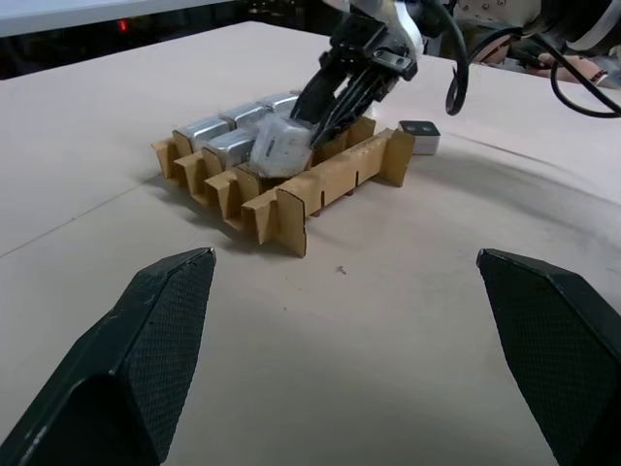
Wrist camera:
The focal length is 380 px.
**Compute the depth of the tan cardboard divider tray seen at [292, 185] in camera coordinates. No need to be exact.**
28 centimeters

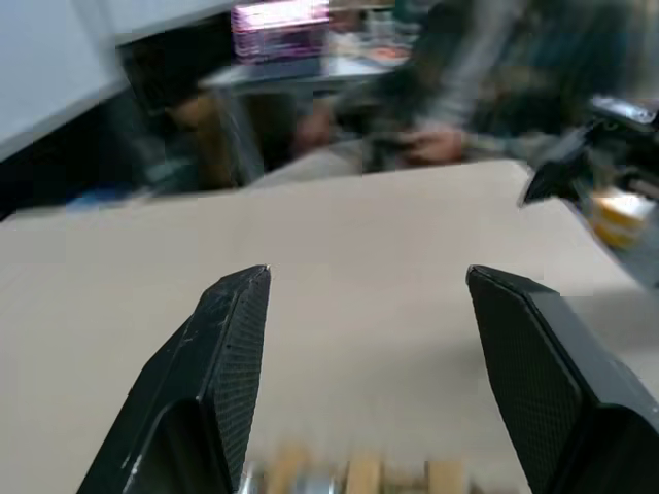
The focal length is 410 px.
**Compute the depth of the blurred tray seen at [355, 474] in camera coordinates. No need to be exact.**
22 centimeters

